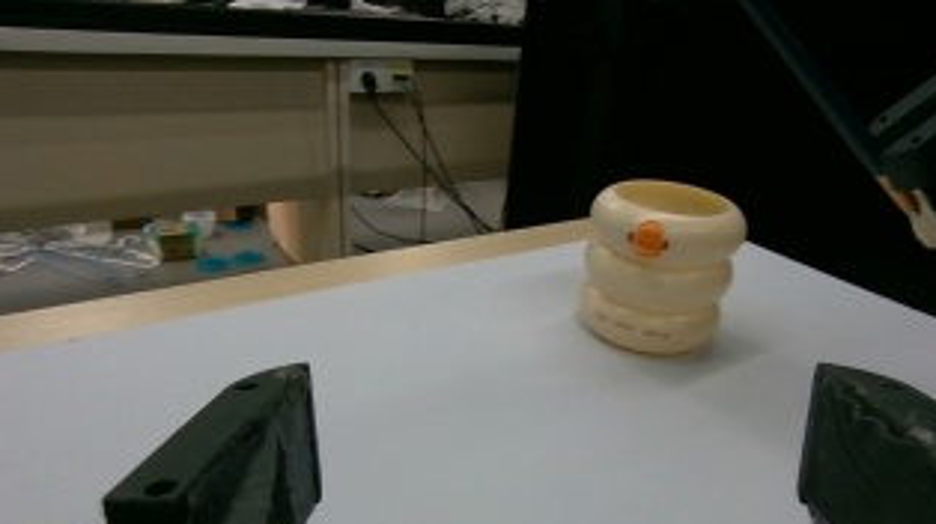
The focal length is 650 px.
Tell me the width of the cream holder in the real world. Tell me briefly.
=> The physical width of the cream holder comes out to 4 inches.
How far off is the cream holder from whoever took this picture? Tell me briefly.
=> From where the picture was taken, the cream holder is about 16 inches away.
